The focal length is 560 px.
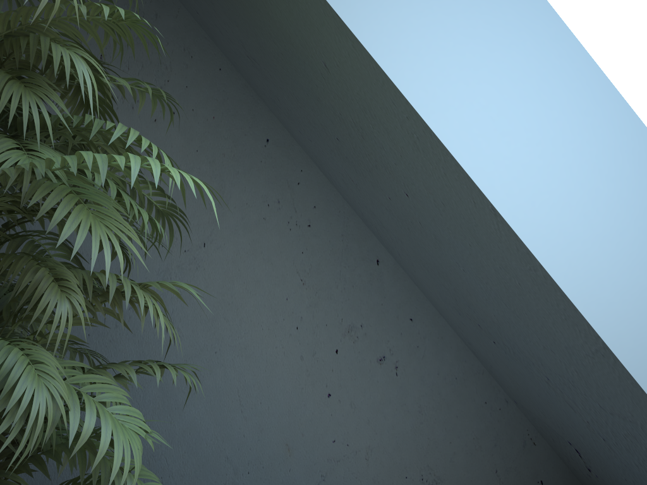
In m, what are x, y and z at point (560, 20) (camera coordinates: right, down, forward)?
(0.44, -0.42, 1.05)

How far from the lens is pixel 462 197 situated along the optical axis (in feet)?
3.69

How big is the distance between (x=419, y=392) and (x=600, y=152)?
133cm

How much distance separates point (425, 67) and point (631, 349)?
2.14 ft

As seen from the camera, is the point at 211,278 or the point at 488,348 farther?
the point at 211,278

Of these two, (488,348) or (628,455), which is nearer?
(628,455)

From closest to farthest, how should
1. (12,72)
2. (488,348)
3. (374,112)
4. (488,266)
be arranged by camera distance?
(12,72), (374,112), (488,266), (488,348)

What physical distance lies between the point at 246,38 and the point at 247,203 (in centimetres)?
63

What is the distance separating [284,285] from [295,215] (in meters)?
0.26

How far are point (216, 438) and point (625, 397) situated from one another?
1413 millimetres

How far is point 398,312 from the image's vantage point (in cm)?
214

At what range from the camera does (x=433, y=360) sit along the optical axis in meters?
2.15

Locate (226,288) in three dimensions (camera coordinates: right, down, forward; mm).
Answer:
(-359, 172, 2071)

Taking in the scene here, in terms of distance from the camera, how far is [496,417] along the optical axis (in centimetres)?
218

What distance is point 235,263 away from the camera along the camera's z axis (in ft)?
6.81

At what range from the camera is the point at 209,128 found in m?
2.08

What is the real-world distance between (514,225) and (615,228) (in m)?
0.20

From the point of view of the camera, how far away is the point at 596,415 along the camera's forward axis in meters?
1.41

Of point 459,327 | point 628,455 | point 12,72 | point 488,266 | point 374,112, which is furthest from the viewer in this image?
point 459,327

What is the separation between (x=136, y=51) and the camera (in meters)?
2.05

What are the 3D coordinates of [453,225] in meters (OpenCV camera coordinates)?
(0.30, -0.04, 1.29)

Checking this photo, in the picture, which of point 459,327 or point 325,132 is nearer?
point 325,132

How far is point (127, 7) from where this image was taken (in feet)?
6.74
